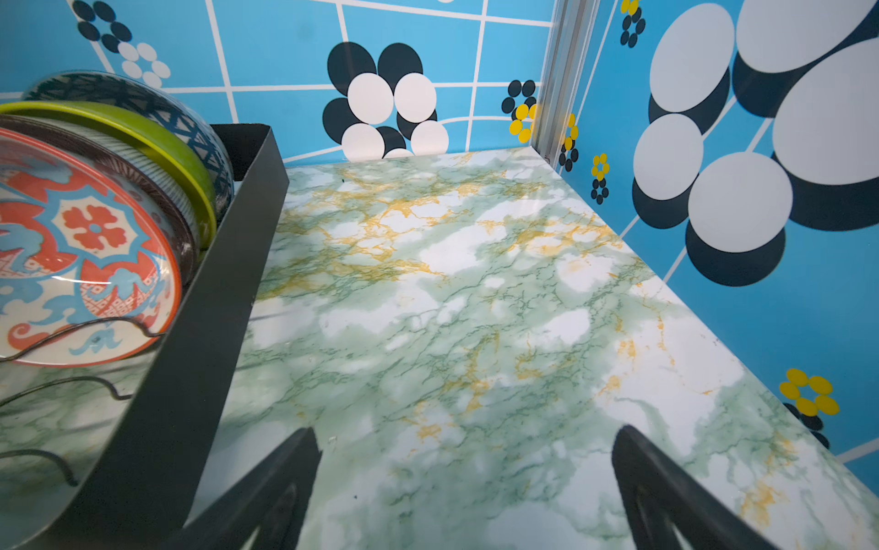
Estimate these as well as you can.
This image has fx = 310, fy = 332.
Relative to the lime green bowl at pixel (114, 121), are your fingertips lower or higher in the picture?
lower
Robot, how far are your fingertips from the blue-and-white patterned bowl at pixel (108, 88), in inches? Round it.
11
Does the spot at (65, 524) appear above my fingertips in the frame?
no
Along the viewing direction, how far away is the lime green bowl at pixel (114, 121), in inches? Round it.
7
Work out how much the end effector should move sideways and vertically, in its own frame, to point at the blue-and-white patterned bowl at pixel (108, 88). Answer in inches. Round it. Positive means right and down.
-9, -4
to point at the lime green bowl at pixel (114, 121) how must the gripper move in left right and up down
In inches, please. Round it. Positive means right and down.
-8, -3
